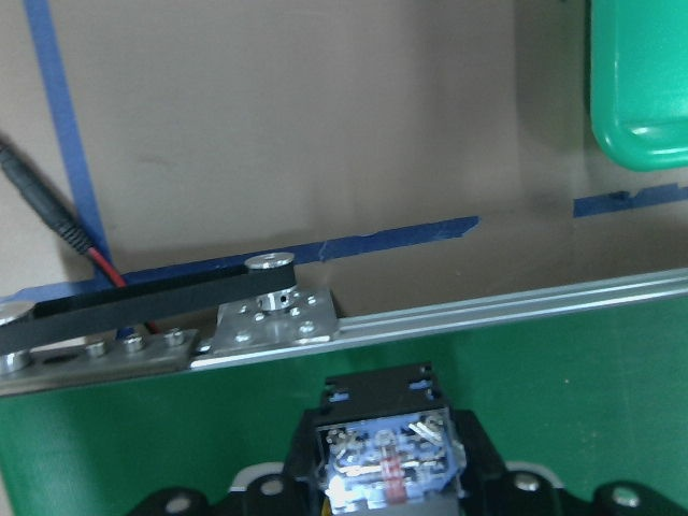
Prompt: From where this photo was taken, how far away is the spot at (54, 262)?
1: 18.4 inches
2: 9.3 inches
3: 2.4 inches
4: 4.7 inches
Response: 2

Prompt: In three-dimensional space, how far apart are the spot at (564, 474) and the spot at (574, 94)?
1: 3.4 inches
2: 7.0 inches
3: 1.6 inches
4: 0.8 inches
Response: 2

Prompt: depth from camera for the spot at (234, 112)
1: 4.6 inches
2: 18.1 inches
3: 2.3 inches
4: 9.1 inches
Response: 4

